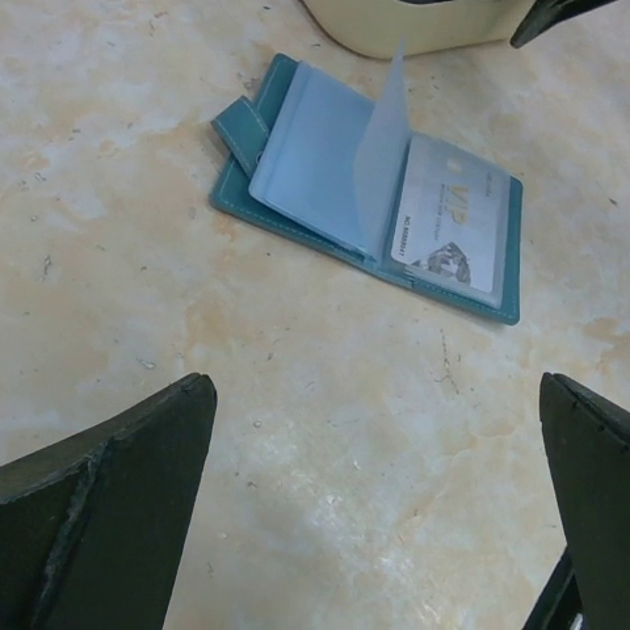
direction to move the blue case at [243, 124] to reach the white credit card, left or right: right
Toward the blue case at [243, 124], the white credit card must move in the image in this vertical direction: up.
